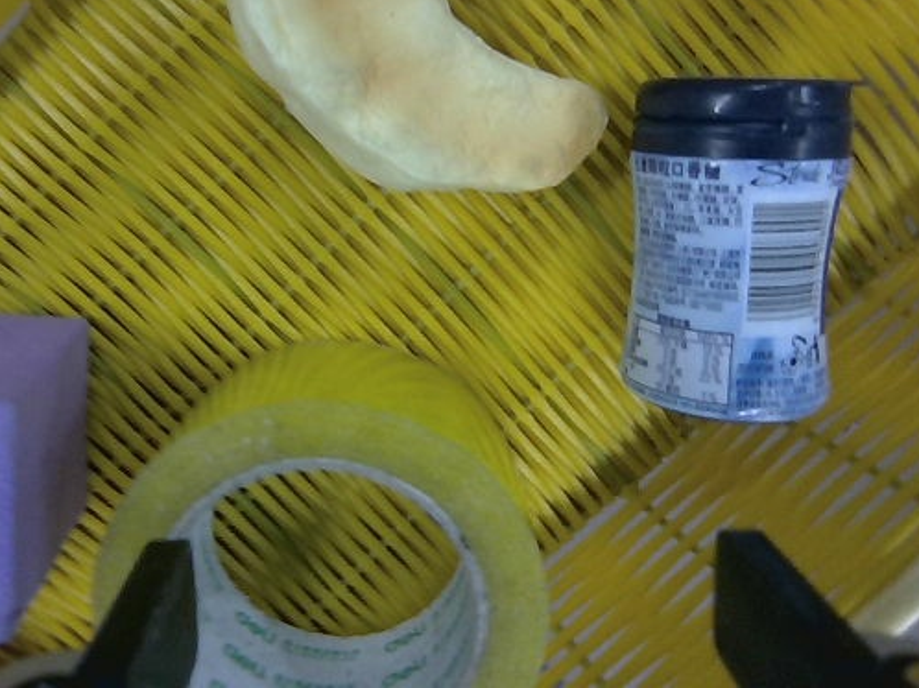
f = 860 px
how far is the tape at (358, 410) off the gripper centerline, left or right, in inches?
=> 0.7 inches left.
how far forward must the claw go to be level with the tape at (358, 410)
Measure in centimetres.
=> ~3.7 centimetres.
